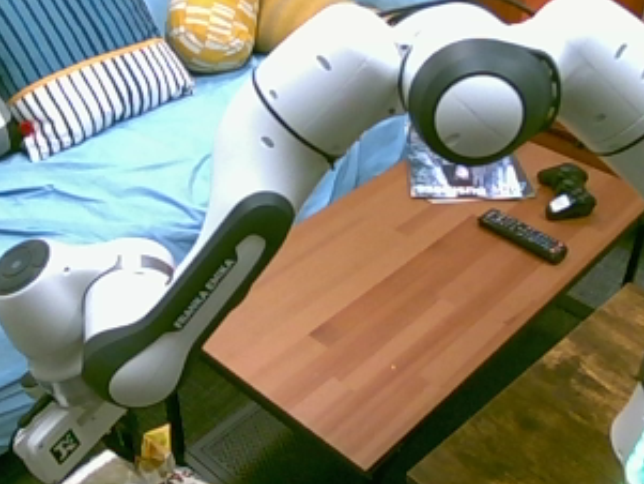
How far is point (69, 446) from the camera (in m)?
0.913
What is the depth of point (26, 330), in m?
0.809
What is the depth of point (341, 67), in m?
0.703
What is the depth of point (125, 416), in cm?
98.3
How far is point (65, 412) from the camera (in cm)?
89.5
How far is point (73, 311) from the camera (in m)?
0.826
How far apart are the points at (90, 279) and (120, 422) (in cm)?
23.7
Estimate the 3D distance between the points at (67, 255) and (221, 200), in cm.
18.3
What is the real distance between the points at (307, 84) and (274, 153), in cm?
6.5
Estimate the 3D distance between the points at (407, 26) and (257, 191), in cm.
20.0
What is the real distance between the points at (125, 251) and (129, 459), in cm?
31.0
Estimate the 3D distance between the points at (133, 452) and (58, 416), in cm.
15.4
